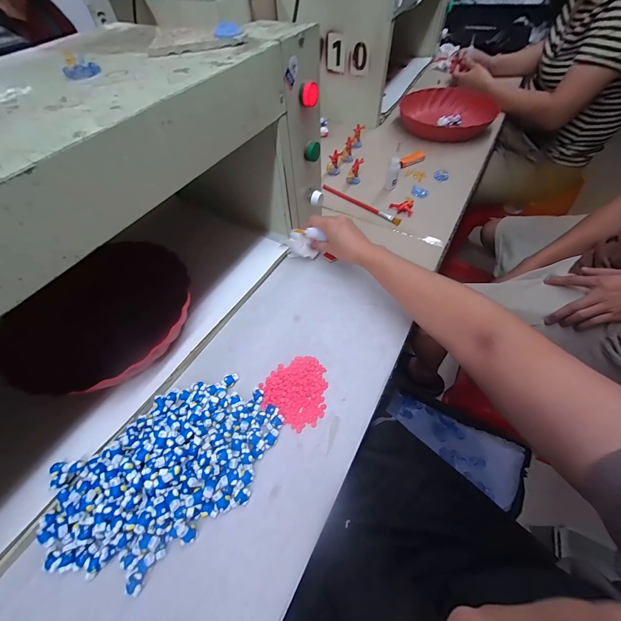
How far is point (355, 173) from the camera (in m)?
0.613
